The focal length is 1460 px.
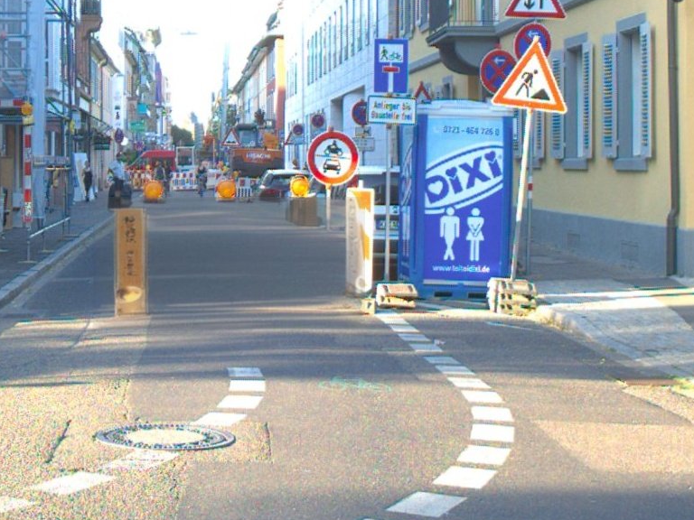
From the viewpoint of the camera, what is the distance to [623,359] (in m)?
13.0

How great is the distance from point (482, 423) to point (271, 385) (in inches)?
70.8

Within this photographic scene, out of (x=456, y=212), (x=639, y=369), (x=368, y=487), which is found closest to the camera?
(x=368, y=487)

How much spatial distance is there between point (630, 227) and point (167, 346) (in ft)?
36.3

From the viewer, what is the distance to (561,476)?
7.76 metres

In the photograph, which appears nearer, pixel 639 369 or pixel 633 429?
pixel 633 429

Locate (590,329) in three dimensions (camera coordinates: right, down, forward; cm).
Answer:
(234, 62, 1467)

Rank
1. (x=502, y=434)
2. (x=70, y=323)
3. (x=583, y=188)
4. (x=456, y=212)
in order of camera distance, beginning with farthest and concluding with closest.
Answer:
(x=583, y=188)
(x=456, y=212)
(x=70, y=323)
(x=502, y=434)

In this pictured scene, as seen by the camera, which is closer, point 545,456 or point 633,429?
point 545,456

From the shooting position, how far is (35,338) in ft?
44.0

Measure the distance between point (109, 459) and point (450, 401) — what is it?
3.14m

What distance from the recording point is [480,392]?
10.5m

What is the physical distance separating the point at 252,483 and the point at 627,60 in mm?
16240

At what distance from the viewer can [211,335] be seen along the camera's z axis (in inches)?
528

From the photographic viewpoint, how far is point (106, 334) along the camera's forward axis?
13538 mm

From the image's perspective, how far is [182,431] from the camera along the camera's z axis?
8.37 m

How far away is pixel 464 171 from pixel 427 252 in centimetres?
102

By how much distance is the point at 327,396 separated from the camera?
32.5 feet

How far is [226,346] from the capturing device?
1258cm

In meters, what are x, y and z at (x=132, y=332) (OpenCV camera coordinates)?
(-2.02, 0.66, 13.75)

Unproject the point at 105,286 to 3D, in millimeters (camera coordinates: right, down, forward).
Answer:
(-3216, 354, 19354)

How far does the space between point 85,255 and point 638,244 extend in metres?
9.93

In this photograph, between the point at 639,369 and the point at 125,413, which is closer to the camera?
the point at 125,413
